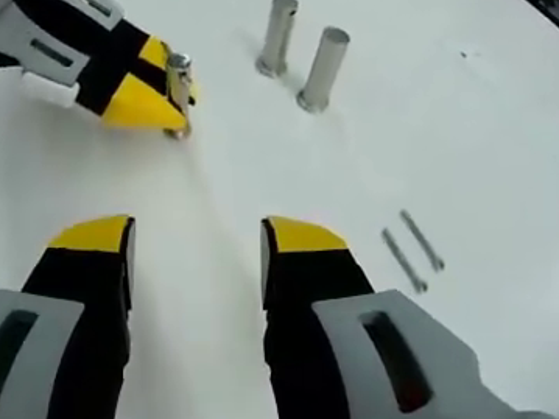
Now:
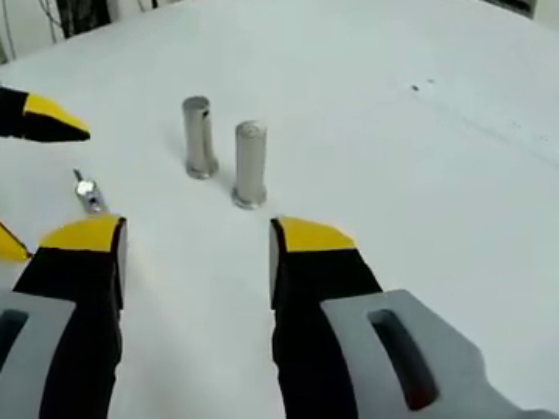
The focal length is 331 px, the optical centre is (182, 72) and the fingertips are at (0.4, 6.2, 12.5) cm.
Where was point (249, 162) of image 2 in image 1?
[325, 67]
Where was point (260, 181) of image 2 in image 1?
[328, 89]
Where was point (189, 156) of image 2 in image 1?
[264, 51]
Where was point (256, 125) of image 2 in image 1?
[343, 31]
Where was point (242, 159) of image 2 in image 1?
[320, 62]
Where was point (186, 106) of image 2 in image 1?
[275, 2]
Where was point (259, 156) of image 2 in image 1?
[335, 63]
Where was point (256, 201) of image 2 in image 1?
[319, 106]
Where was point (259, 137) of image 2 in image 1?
[342, 44]
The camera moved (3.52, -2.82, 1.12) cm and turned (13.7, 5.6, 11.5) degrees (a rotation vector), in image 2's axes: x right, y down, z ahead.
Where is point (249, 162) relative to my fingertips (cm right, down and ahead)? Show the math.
In image 1: (325, 67)
Lens distortion: too large to triangulate
Depth ≈ 19.5 cm
Right of the camera ≈ 4.2 cm
Down from the camera ≈ 5.6 cm
Offset = (right, down, depth) - fingertips = (4.2, 5.6, 19.5) - (0.4, 6.2, 12.5) = (3.8, -0.6, 7.0) cm
If I closed now, would that point be between the fingertips? no
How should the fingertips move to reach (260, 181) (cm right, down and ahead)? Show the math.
In image 1: (328, 89)
Lens distortion: too large to triangulate
Depth ≈ 20.5 cm
Right of the camera ≈ 5.2 cm
Down from the camera ≈ 7.2 cm
Offset = (right, down, depth) - fingertips = (5.2, 7.2, 20.5) - (0.4, 6.2, 12.5) = (4.8, 1.0, 8.0) cm
If I closed now, would that point be between the fingertips? no
